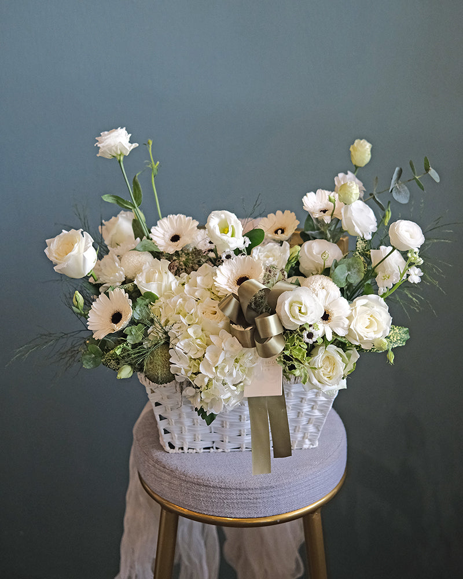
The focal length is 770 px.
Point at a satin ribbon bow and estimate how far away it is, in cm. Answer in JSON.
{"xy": [254, 321], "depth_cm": 112.8}
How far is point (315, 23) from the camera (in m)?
1.68
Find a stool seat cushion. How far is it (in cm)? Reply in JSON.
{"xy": [237, 477], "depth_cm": 122.5}
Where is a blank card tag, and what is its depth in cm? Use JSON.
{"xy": [265, 379], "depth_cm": 117.0}
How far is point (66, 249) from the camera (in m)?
1.16
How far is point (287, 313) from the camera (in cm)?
108.1
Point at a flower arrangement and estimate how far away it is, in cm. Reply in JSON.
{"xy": [242, 287], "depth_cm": 111.4}
